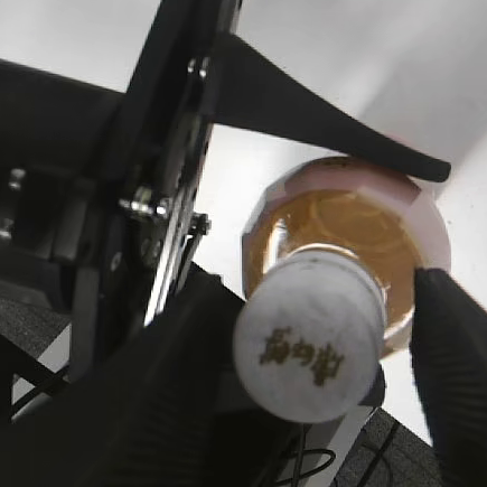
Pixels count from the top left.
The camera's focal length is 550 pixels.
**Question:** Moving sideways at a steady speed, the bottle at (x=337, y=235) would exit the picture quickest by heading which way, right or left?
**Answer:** right

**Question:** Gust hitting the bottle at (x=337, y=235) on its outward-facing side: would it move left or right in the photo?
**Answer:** left

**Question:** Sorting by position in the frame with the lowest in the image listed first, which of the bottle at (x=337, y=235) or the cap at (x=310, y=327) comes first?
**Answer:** the cap

